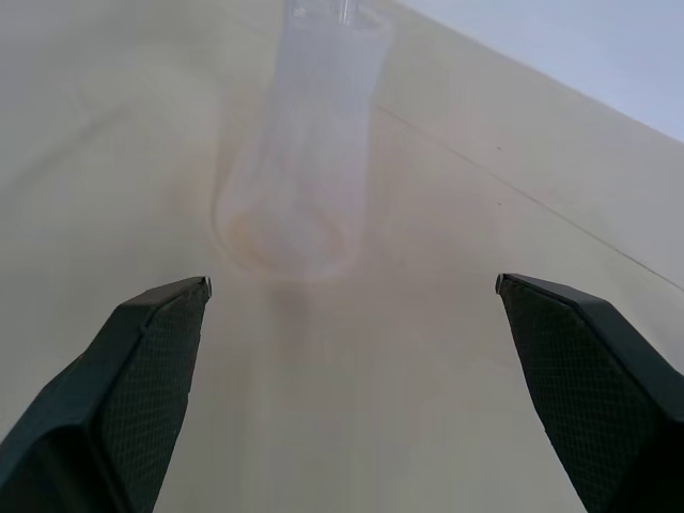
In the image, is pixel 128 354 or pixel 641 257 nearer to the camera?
pixel 128 354

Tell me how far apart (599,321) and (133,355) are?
0.243 feet

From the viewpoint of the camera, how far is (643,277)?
310 millimetres

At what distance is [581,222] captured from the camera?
33.3cm

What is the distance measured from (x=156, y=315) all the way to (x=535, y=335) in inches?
2.84

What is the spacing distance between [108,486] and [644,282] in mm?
359

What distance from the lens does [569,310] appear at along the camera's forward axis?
0.073 meters

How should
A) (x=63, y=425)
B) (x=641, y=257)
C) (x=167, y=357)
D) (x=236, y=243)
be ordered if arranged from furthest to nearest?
(x=641, y=257)
(x=236, y=243)
(x=167, y=357)
(x=63, y=425)

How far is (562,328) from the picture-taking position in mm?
75

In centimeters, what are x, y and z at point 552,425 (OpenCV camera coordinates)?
(4.0, 3.2, 7.8)

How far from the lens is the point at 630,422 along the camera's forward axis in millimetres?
59

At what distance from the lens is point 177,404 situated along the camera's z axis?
0.081 metres

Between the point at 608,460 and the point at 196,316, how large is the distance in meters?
0.081

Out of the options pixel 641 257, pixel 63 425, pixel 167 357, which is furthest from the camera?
pixel 641 257

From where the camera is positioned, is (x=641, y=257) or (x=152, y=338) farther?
(x=641, y=257)

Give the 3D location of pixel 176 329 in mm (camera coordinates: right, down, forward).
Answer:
(-31, 14, 81)

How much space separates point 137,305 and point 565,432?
0.079 metres

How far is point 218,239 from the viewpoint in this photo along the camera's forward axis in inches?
8.98

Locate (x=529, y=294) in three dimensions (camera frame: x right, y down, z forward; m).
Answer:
(0.040, 0.008, 0.087)

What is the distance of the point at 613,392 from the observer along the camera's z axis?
62 mm

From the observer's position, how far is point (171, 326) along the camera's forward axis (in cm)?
7.8
